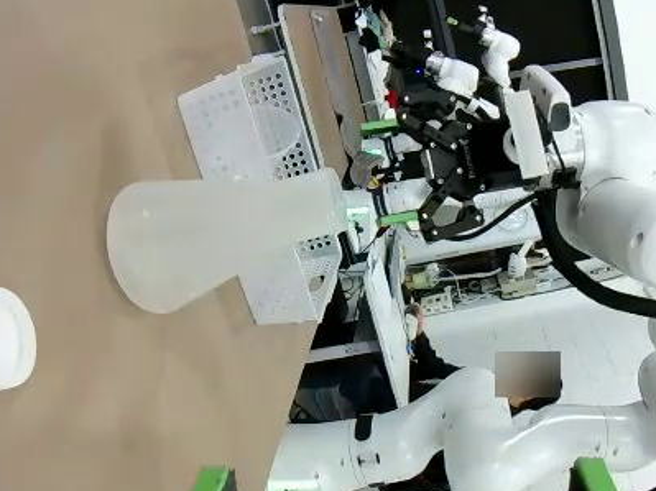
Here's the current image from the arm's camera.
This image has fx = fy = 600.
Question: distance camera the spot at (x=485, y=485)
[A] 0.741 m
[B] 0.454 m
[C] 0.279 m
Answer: A

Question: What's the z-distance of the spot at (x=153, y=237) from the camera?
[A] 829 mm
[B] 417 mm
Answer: B

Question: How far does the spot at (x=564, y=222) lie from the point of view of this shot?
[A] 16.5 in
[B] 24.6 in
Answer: B

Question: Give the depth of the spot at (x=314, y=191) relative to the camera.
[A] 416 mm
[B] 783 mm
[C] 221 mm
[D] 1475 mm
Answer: A

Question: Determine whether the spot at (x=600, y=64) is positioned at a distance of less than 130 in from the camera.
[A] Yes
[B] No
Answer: B

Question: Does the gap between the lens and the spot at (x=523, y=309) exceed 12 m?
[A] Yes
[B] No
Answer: B

